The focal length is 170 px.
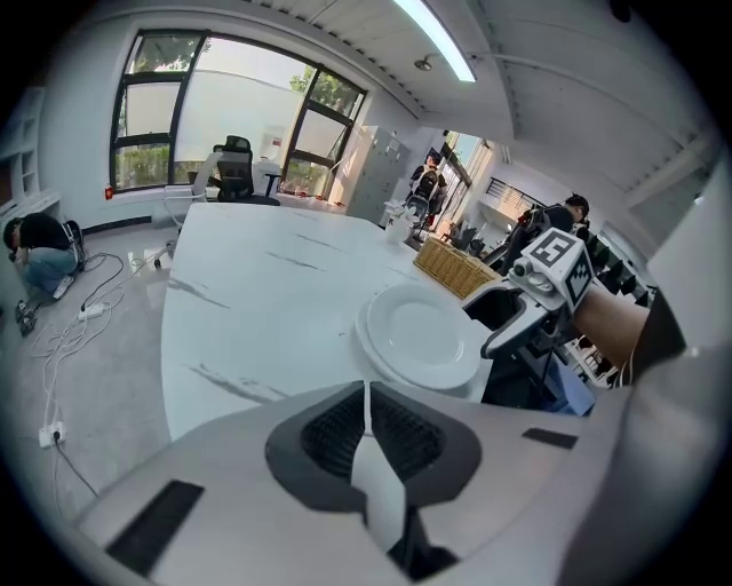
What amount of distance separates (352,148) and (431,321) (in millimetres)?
3405

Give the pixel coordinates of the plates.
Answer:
(422,337)

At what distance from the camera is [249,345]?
0.142 metres

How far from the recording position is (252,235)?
30.4cm

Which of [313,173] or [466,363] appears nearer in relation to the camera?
[466,363]

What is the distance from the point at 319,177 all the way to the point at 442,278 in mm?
3359

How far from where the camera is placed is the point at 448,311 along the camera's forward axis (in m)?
0.246

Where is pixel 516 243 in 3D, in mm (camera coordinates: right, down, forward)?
(576, -199, 512)

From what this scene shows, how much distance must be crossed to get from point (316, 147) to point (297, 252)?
10.778 ft

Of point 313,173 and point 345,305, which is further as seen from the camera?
point 313,173

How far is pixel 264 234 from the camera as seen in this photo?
32.4cm

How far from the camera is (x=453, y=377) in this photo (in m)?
0.182

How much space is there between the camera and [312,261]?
30.6 cm

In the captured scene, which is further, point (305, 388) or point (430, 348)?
point (430, 348)

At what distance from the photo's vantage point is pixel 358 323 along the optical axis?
20.2 centimetres

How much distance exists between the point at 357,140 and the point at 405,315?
339.4cm

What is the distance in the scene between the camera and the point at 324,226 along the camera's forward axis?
50.0 cm

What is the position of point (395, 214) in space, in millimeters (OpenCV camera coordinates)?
(106, -282, 560)
